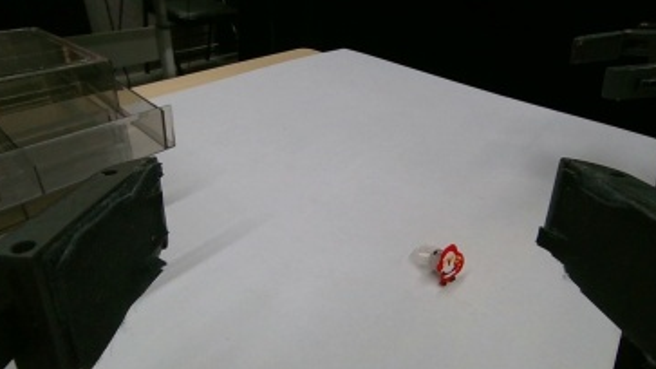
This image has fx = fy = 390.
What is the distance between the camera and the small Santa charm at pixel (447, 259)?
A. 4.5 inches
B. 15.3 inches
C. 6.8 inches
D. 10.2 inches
D
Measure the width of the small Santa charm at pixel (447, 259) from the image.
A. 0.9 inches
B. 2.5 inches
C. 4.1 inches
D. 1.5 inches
A
